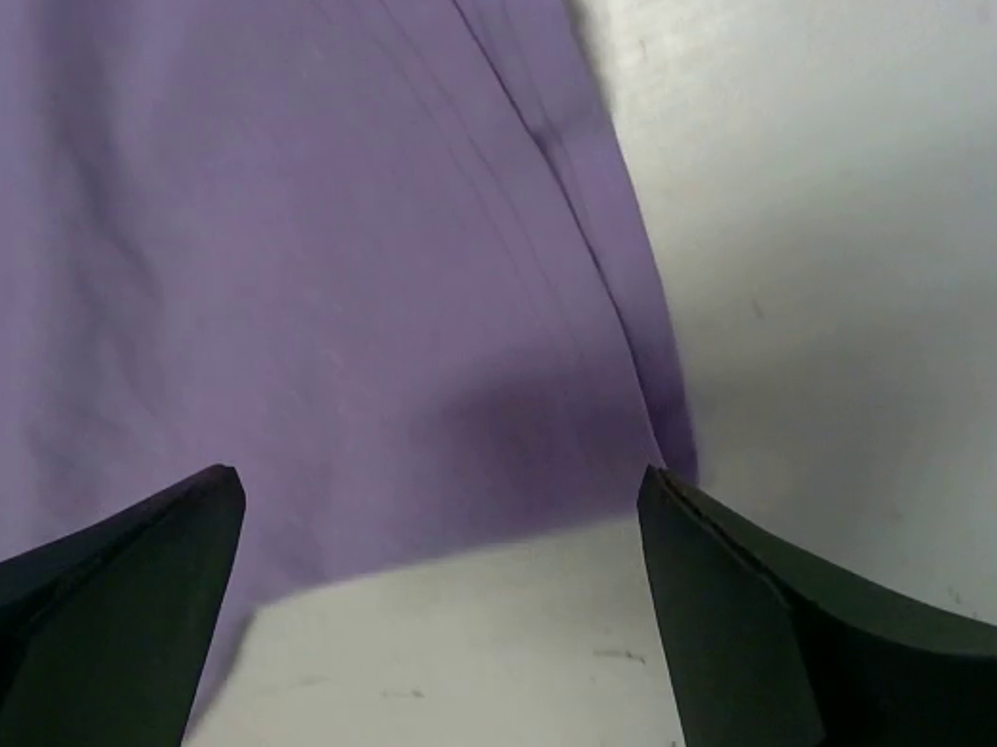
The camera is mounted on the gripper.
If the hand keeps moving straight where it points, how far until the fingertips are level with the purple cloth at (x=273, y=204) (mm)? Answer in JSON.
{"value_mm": 97}
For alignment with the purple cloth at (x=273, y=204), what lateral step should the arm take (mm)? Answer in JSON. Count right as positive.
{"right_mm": -51}
